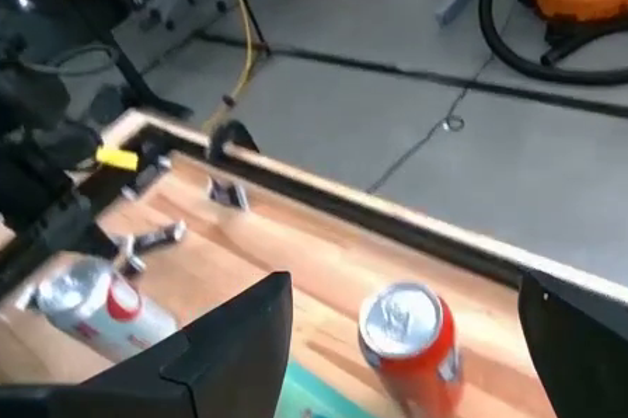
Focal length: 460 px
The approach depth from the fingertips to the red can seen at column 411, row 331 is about 145mm.
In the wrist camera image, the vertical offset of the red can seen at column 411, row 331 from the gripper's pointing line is 116mm down.
